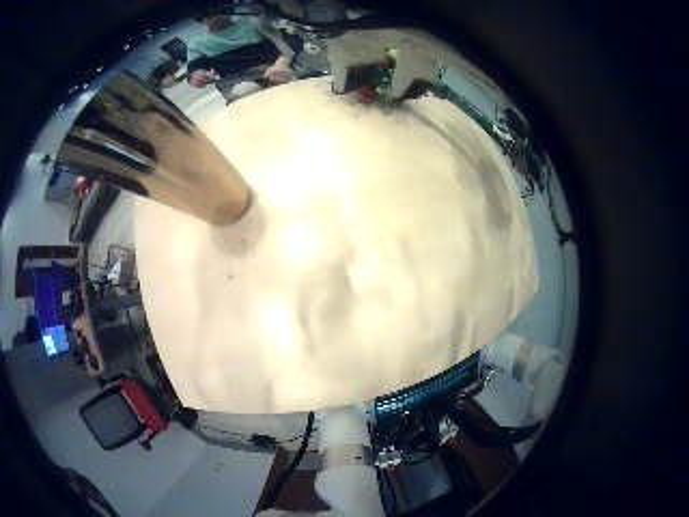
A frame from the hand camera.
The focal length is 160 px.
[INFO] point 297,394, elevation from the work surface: 0.0 cm
